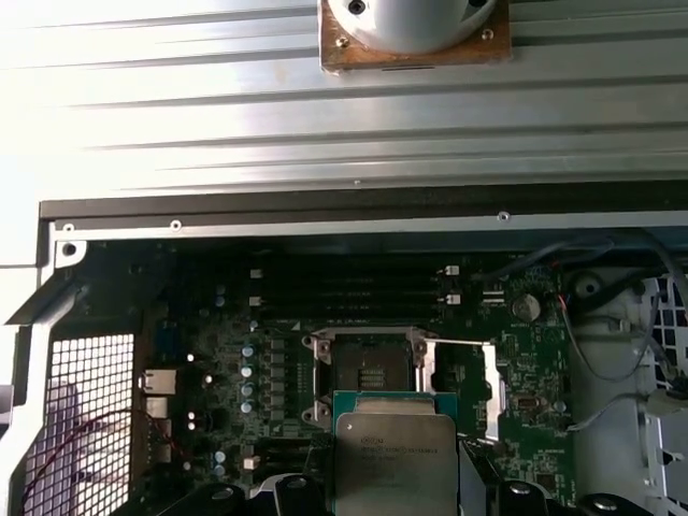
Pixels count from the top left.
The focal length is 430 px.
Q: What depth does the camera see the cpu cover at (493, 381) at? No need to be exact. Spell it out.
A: Twenty-five centimetres.
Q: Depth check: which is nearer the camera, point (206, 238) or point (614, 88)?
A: Point (206, 238).
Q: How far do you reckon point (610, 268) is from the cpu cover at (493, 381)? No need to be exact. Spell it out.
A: Fifteen centimetres.
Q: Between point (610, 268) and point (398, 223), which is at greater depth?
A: Point (610, 268).
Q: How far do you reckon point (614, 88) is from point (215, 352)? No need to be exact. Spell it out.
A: Thirty-eight centimetres.
